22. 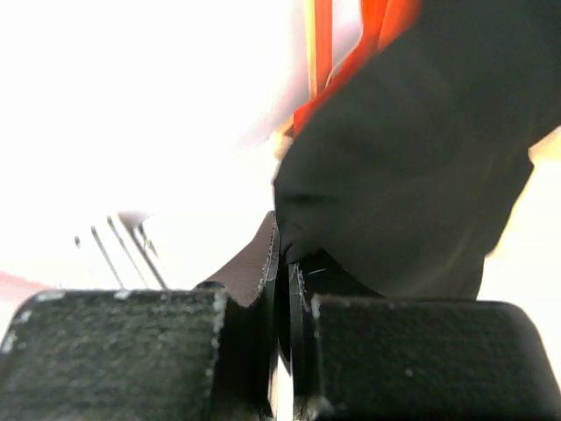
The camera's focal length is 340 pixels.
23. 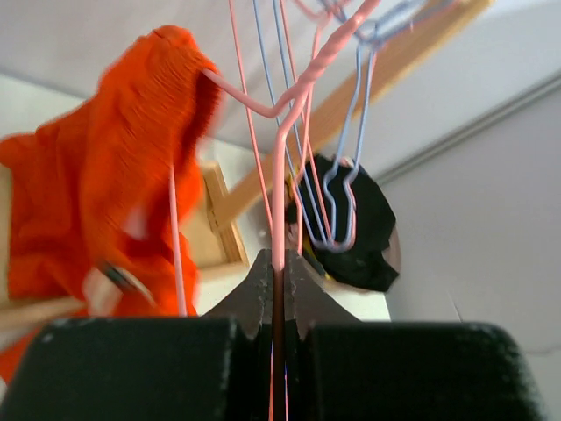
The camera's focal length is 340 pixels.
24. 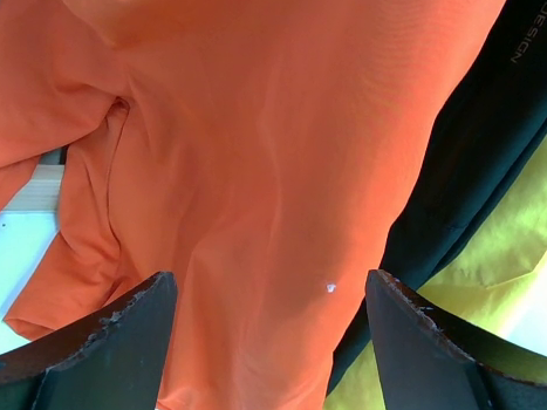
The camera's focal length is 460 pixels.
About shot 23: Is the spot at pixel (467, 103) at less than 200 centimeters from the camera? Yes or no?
Yes.
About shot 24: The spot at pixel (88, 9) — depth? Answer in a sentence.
The camera is separated from the spot at pixel (88, 9) by 22.2 centimeters.
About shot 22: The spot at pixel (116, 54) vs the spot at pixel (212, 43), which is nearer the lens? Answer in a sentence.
The nearer to the camera, of the spot at pixel (116, 54) and the spot at pixel (212, 43), is the spot at pixel (116, 54).
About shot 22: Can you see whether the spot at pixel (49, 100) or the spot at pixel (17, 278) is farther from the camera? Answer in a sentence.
Checking the spot at pixel (49, 100) against the spot at pixel (17, 278), the farther from the camera turns out to be the spot at pixel (17, 278).
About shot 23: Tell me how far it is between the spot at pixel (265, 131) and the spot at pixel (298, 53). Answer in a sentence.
The distance from the spot at pixel (265, 131) to the spot at pixel (298, 53) is 23.8 centimeters.
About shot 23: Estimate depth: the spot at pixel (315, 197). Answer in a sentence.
The spot at pixel (315, 197) lies at roughly 69.6 centimeters from the camera.
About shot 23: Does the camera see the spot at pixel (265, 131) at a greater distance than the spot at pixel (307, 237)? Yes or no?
Yes.
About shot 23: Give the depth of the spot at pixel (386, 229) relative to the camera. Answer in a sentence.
From where the picture was taken, the spot at pixel (386, 229) is about 73.9 centimeters away.
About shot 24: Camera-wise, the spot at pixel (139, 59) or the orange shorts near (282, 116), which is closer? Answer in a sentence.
Of the spot at pixel (139, 59) and the orange shorts near (282, 116), nearest the camera position is the orange shorts near (282, 116).
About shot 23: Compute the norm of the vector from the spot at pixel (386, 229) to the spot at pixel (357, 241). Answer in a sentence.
The distance separating the spot at pixel (386, 229) and the spot at pixel (357, 241) is roughly 7.7 centimeters.
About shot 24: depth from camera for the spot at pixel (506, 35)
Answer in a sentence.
The camera is separated from the spot at pixel (506, 35) by 17.8 centimeters.
